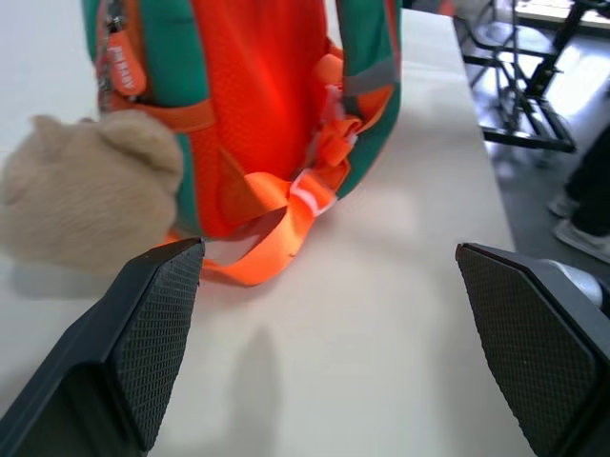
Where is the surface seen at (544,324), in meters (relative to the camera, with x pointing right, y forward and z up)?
(0.043, 0.067, -0.017)

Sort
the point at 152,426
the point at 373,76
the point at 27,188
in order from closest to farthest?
the point at 152,426 → the point at 27,188 → the point at 373,76

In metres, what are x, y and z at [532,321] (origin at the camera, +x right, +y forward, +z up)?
(0.043, 0.071, -0.017)

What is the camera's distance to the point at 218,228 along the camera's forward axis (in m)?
0.230

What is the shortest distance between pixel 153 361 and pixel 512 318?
72 mm

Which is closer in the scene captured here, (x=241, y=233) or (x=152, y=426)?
(x=152, y=426)

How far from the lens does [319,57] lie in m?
0.267

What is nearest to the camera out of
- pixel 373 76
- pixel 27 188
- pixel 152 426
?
pixel 152 426

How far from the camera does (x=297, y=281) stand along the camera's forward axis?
24.0cm

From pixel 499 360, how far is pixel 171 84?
0.162 m

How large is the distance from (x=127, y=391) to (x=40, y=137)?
13.0 centimetres

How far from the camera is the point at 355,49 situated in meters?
0.193

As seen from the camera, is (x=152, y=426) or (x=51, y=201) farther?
(x=51, y=201)

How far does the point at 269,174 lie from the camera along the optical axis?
22.4cm

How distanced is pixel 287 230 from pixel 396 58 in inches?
4.32

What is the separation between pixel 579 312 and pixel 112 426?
0.270ft

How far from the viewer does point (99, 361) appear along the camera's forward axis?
56 millimetres

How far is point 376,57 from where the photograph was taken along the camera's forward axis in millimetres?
194

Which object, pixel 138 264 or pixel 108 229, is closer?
pixel 138 264

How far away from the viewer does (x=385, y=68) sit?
19.6cm

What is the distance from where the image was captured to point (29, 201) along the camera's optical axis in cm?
14.4

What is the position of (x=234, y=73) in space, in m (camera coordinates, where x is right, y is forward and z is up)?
(-0.034, 0.183, 0.077)
